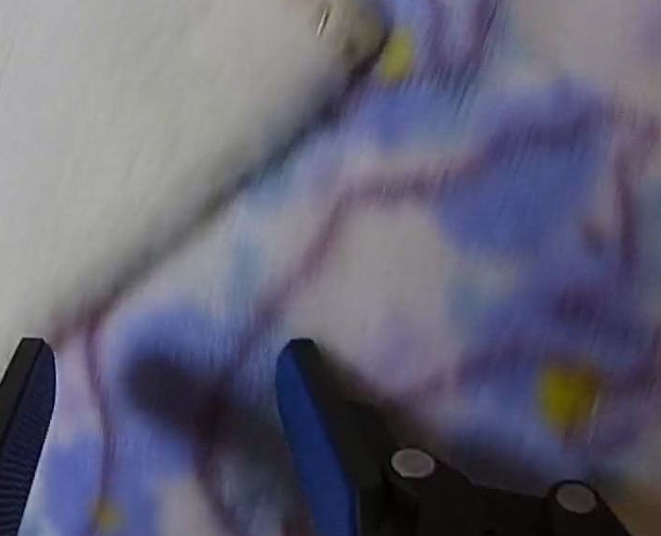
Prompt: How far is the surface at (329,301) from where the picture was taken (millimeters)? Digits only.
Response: 115

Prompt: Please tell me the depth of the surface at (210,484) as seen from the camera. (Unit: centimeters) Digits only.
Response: 12.1

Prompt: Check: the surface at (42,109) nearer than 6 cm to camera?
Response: no

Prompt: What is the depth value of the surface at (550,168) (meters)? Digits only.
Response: 0.101

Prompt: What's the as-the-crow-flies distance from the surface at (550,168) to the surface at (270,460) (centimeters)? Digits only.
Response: 7.9

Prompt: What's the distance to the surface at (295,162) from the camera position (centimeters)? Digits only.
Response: 12.1

